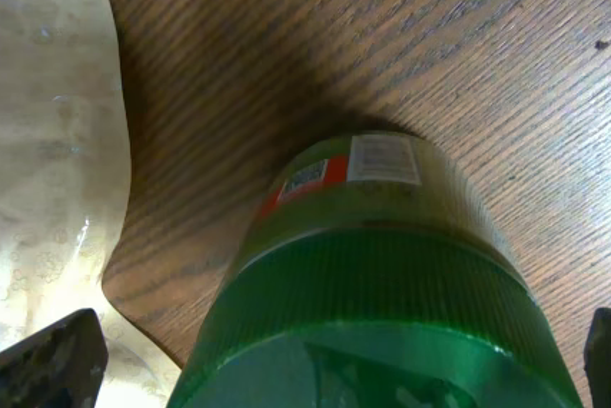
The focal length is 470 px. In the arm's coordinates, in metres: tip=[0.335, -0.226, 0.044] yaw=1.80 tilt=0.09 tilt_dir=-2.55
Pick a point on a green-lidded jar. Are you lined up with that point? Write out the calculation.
Green-lidded jar: at (377, 324)
Where the gripper would land: (355, 217)
Offset right in the picture ≈ 0.005 m
Offset up in the picture ≈ 0.027 m, after correcting for the viewing angle (in raw pixels, the point is below the landing spot)
Picture right, in the arm's axes = (cos(yaw), sin(yaw)) = (cos(1.80), sin(1.80)) = (-0.227, 0.974)
Picture up, in the arm's axes = (-sin(yaw), cos(yaw)) = (-0.974, -0.227)
Move = offset right * picture right + offset up * picture up = 0.005 * (-0.227, 0.974) + 0.027 * (-0.974, -0.227) = (-0.027, -0.001) m
Goal = tip + move = (0.335, -0.226) + (-0.027, -0.001) = (0.308, -0.227) m
Length of the move = sqrt((-0.027)^2 + (-0.001)^2) = 0.027 m
Lined up (within 0.02 m)? 0.027 >= 0.02, so no
